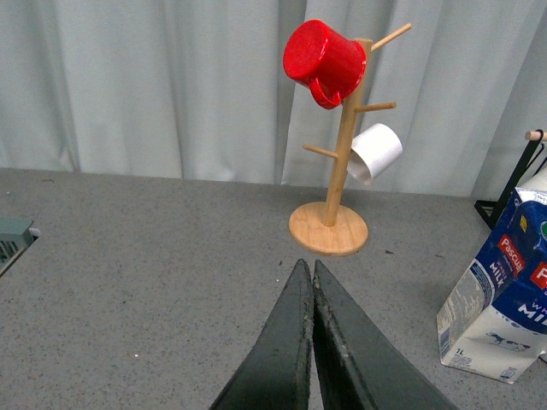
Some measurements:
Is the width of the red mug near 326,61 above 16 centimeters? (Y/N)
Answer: N
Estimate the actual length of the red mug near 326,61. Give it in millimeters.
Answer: around 93 millimeters
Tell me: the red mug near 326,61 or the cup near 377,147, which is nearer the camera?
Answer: the red mug
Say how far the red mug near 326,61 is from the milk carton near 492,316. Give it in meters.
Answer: around 0.30 meters
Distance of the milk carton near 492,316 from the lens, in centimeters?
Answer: around 31 centimeters
